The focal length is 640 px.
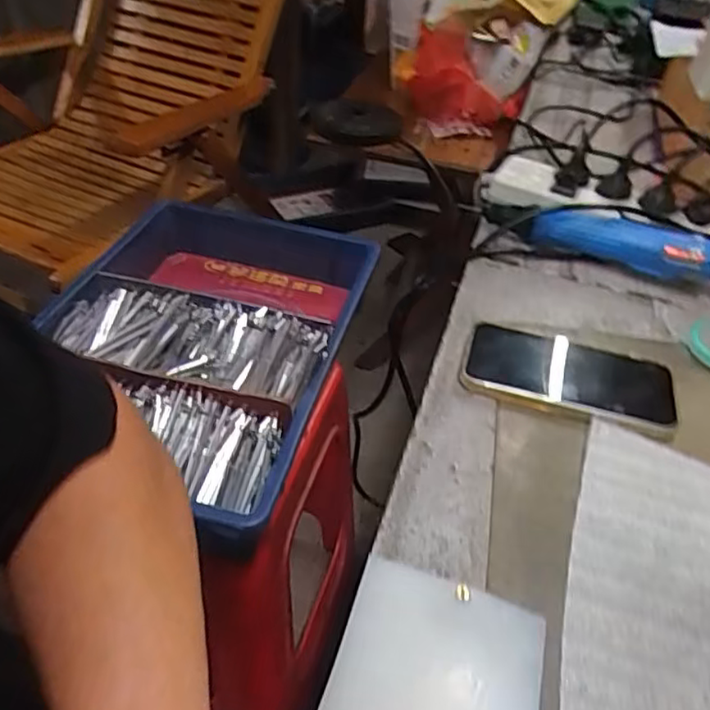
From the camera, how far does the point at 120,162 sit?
1.268 metres

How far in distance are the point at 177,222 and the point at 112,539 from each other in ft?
1.981

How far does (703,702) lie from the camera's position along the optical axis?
30.1 centimetres

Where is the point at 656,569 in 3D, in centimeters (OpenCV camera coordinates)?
(16.4, 11.7, 35.0)

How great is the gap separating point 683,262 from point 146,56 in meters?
1.108

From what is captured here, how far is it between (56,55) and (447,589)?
1.308 m

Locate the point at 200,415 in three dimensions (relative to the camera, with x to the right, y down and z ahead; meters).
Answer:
(-0.124, 0.048, 0.517)

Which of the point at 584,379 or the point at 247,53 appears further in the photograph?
the point at 247,53

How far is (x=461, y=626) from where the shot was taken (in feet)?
1.021

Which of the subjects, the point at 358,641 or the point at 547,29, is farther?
the point at 547,29

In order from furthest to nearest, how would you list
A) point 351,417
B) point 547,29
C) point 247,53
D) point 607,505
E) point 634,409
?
point 247,53, point 547,29, point 351,417, point 634,409, point 607,505

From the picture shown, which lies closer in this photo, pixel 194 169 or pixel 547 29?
pixel 547 29

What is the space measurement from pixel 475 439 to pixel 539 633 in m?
0.128

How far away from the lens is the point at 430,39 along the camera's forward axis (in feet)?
2.966

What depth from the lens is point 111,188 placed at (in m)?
1.215

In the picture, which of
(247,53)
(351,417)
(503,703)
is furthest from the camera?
(247,53)

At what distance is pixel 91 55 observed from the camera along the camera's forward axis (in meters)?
1.322

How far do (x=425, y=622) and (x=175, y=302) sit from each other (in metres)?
0.383

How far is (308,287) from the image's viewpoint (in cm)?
80.2

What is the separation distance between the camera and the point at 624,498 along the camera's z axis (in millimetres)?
383

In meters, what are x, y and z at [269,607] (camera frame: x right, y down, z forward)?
(-0.083, 0.243, 0.621)

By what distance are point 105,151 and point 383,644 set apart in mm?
1224

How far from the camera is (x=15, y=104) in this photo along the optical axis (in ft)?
4.101
